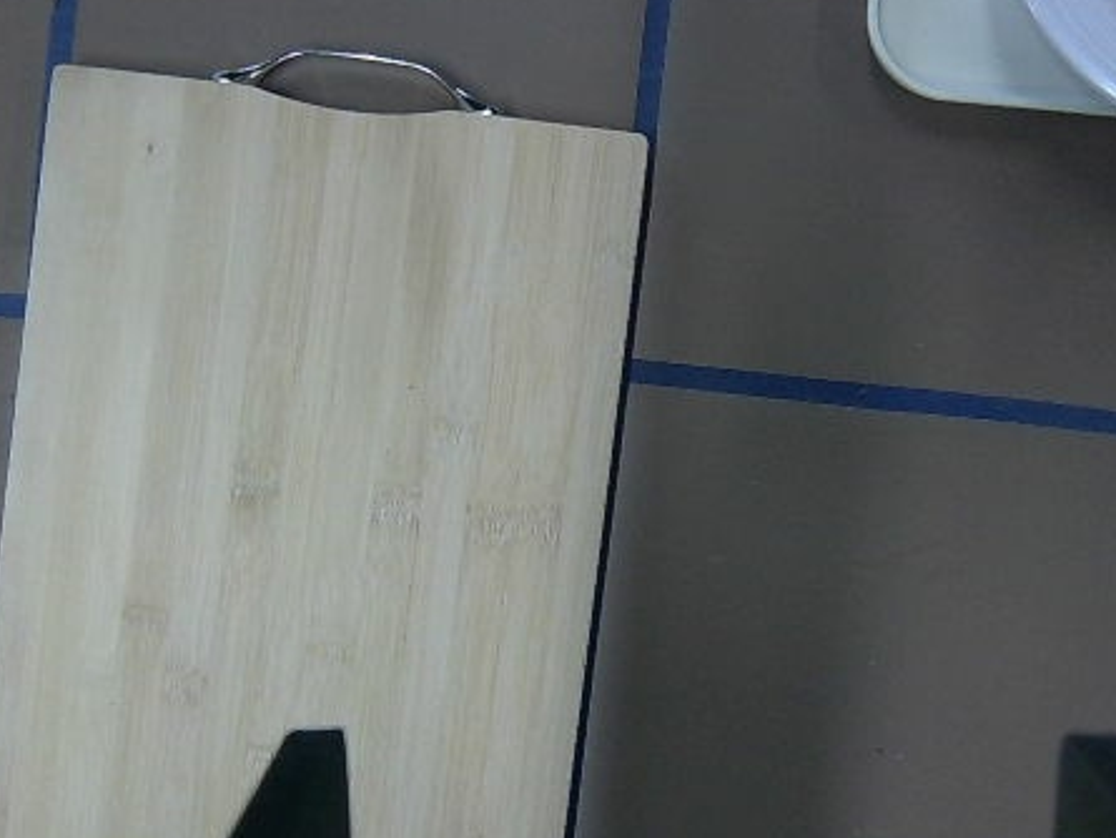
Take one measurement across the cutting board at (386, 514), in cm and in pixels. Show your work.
True size ≈ 24.2 cm
Edge pixels: (9, 470), (599, 540)
Apparent size = √((599 - 9)² + (540 - 470)²) = 594 px
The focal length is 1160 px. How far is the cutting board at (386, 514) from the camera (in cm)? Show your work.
Distance from the camera = focal length × true size / apparent size = 1160 × 24.2 / 594 = 47.3 cm
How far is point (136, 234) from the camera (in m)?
0.470
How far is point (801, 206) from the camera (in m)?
0.474
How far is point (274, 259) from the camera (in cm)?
46.9
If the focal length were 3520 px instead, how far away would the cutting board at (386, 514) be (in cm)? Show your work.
Distance from the camera = focal length × true size / apparent size = 3520 × 24.2 / 594 = 143.4 cm
